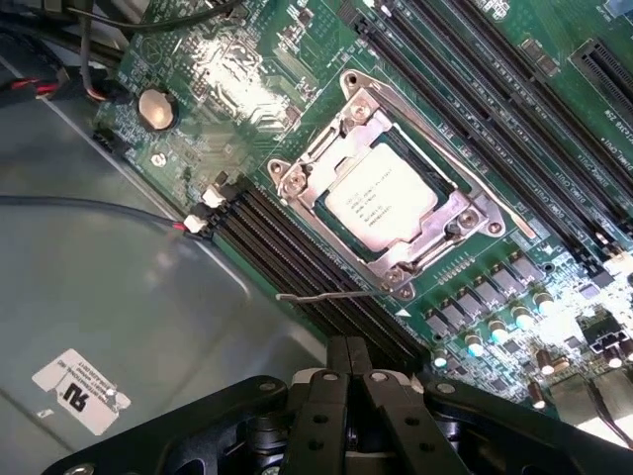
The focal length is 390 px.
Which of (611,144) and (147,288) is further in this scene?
(147,288)

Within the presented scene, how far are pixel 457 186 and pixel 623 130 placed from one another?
0.066 metres

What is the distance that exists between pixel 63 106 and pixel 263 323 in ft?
0.550

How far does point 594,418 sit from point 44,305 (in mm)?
242

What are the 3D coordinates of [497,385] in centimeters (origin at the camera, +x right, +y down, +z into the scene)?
(10.3, 8.1, 21.7)

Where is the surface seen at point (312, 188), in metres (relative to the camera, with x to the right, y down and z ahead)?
(-0.002, -0.026, 0.193)

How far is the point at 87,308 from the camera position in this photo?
0.518ft

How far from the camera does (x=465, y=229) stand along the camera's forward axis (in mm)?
182

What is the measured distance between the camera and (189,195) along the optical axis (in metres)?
0.224

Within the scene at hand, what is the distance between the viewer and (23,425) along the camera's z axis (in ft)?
0.396

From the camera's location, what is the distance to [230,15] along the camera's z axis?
0.177 metres

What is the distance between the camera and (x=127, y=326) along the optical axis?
6.50 inches

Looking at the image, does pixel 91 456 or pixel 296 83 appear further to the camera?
pixel 296 83

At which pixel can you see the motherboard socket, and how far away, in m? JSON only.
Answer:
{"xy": [472, 217], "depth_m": 0.179}

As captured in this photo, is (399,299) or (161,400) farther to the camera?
(399,299)

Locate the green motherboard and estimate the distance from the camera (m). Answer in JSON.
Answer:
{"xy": [227, 89], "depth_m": 0.193}

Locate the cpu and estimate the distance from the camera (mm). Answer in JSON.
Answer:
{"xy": [380, 203], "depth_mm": 186}

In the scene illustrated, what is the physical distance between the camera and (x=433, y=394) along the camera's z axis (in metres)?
0.101

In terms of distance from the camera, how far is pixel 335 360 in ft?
0.421

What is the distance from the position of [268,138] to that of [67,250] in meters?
0.105
